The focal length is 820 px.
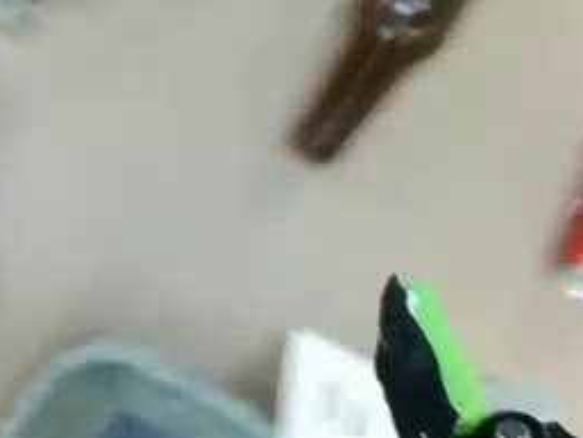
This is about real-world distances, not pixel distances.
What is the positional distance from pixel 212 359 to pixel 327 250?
0.268 ft

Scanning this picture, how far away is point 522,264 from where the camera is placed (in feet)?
1.514

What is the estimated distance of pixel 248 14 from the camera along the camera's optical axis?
434 millimetres

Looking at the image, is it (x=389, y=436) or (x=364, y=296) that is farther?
(x=364, y=296)

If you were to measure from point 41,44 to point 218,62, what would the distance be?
0.305 ft

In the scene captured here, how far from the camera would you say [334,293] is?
0.432 meters

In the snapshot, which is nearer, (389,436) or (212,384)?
(389,436)

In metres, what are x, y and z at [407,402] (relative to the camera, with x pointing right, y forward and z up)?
(0.021, 0.145, -0.032)

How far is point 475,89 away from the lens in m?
0.465

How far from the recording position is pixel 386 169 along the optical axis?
0.446 m

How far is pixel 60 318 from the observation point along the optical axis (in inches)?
15.59

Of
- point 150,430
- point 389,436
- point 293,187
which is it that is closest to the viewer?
point 389,436

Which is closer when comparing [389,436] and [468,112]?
[389,436]

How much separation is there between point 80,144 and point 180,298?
93 millimetres

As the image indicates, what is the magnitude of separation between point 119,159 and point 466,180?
19.0 cm

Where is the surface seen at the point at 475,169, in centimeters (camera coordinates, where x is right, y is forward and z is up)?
(10.4, 45.9, 2.6)

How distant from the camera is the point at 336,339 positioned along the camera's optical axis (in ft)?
1.411

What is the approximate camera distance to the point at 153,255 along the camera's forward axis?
1.347ft

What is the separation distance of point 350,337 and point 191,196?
0.111 metres

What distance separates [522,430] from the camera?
0.114 metres

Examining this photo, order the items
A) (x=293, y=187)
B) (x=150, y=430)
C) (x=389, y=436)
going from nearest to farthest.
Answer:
1. (x=389, y=436)
2. (x=150, y=430)
3. (x=293, y=187)

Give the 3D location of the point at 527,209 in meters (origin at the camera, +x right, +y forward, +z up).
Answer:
(0.136, 0.465, 0.003)

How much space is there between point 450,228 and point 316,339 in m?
0.096
